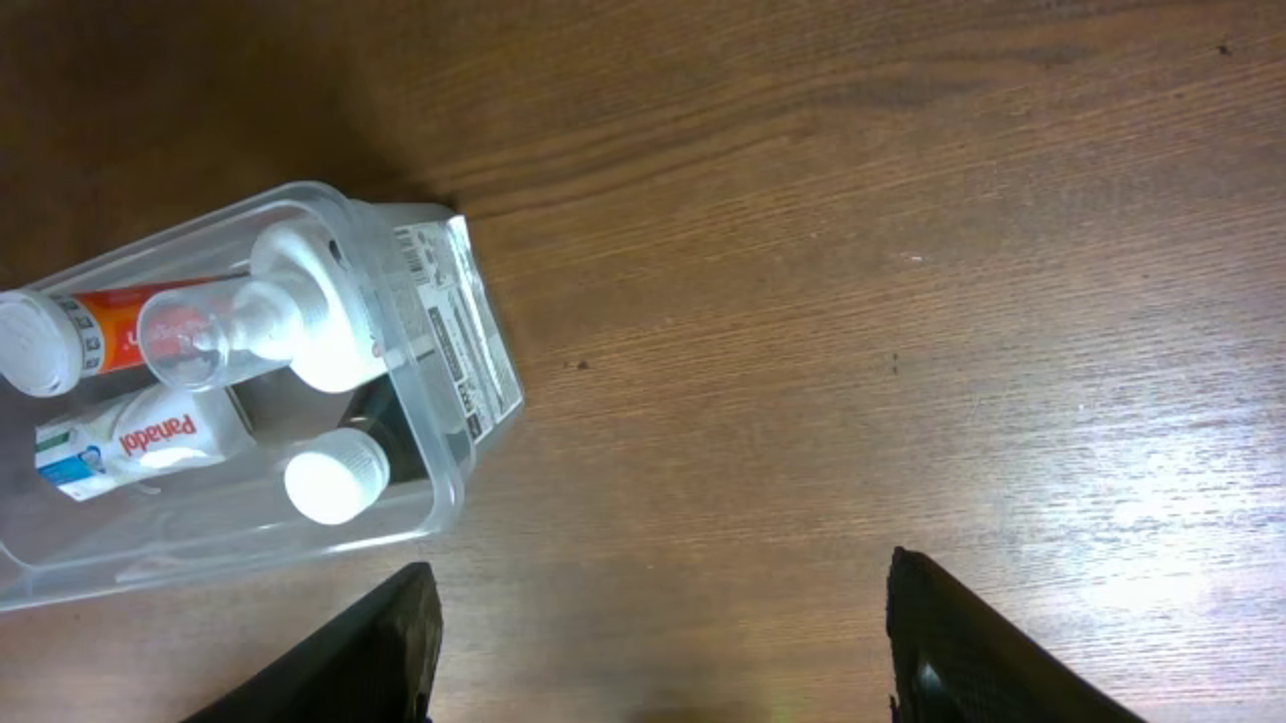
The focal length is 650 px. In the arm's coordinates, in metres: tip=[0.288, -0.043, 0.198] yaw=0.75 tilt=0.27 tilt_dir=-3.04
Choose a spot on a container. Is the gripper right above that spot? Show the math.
Container: at (109, 553)
Going straight down, the gripper lands at: (740, 317)
Gap right in the picture ≈ -0.292 m
Gap up in the picture ≈ -0.116 m
Picture right, in the arm's axes = (cos(yaw), sin(yaw)) = (cos(0.75), sin(0.75)) = (0.732, 0.682)
Picture up, in the arm's axes = (-sin(yaw), cos(yaw)) = (-0.682, 0.732)
Move = gap right · picture right + gap up · picture up = -0.292 · (0.732, 0.682) + (-0.116) · (-0.682, 0.732) = (-0.135, -0.284) m
Goal = tip + move = (0.288, -0.043) + (-0.135, -0.284) = (0.153, -0.327) m
Distance to move = √((-0.135)² + (-0.284)²) = 0.314 m
Lined up (within 0.02 m)? 0.314 ≥ 0.02, so no
